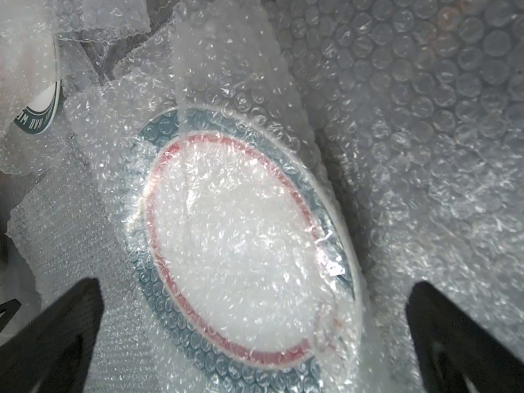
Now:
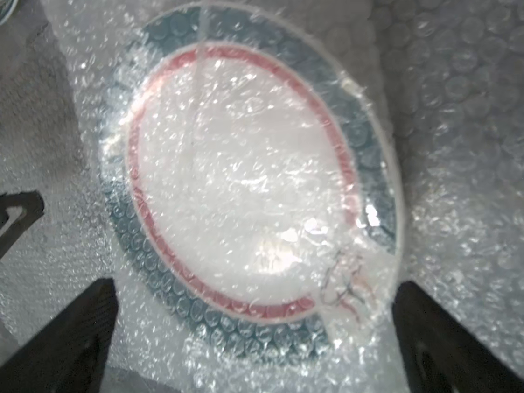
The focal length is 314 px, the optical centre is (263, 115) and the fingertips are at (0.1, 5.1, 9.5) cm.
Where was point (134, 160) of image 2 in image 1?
[151, 232]
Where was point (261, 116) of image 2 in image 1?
[234, 192]
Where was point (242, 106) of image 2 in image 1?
[219, 185]
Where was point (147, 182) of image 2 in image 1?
[163, 249]
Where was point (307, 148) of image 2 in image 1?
[270, 215]
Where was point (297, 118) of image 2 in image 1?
[260, 191]
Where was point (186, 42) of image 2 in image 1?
[173, 137]
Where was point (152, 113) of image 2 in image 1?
[157, 195]
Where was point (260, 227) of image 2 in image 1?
[251, 283]
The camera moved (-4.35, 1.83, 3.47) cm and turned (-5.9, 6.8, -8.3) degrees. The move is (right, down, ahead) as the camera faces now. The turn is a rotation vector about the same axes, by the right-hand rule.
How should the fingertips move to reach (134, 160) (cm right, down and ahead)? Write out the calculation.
Match in image 1: (151, 232)
Lens distortion: small
With the camera's turn undone = (151, 232) rotated by (5.9, -6.8, 8.3) degrees = (97, 181)
Parallax in x = 97 − 134 = -37 px
Pixels from centre = 97 − 263 = -166 px
Depth = (focal length × move right − pixels from centre × move ahead) ÷ parallax = (314 × (-4.35) − (-166) × 3.47) ÷ (-37) = (-1365.9 − (-576.02)) ÷ (-37) = -789.88 ÷ (-37) = 21.3 cm
Right of the camera ≈ -8.7 cm
Down from the camera ≈ 2.9 cm
From the fingertips = (right, down, depth) − fingertips = (-8.7, 2.9, 21.3) − (0.1, 5.1, 9.5) = (-8.8, -2.2, 11.8) cm
Between the fingers? no
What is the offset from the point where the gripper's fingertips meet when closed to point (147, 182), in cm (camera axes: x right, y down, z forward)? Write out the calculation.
Match in image 1: (163, 249)
Lens distortion: small
With the camera's turn undone = (163, 249) rotated by (5.9, -6.8, 8.3) degrees = (108, 199)
Parallax in x = 108 − 147 = -39 px
Pixels from centre = 108 − 263 = -155 px
Depth = (focal length × move right − pixels from centre × move ahead) ÷ parallax = (314 × (-4.35) − (-155) × 3.47) ÷ (-39) = (-1365.9 − (-537.85)) ÷ (-39) = -828.05 ÷ (-39) = 21.2 cm
Right of the camera ≈ -7.8 cm
Down from the camera ≈ 4.2 cm
From the fingertips = (right, down, depth) − fingertips = (-7.8, 4.2, 21.2) − (0.1, 5.1, 9.5) = (-7.9, -0.9, 11.7) cm
Between the fingers? no
